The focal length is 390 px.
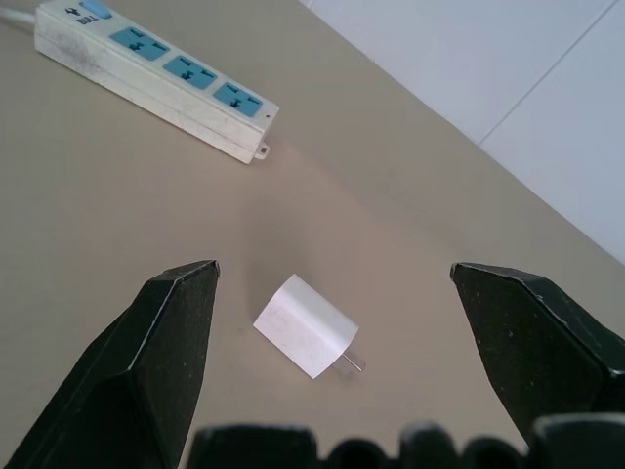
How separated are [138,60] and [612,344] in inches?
12.43

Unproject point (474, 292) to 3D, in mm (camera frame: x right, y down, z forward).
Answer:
(40, 14, 92)

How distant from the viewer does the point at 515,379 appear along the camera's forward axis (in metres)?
0.073

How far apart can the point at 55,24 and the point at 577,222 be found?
695mm

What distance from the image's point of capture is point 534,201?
1.978 feet

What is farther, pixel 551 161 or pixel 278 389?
pixel 551 161

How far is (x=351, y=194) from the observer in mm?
375

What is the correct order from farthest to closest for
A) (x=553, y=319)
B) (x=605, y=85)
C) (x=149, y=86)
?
(x=605, y=85) > (x=149, y=86) > (x=553, y=319)

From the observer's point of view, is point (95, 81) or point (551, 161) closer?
point (95, 81)

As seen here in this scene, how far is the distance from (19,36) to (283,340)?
30.5 centimetres

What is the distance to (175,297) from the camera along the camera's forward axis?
0.073 m

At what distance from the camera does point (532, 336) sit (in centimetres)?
6.9

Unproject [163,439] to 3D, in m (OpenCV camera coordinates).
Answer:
(-0.024, 0.035, 0.065)

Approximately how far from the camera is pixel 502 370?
78mm

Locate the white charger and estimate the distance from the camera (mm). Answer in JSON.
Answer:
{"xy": [306, 326], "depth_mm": 215}

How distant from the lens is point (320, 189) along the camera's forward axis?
35.7cm

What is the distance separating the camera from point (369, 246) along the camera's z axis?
0.341m

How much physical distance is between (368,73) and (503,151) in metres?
0.244
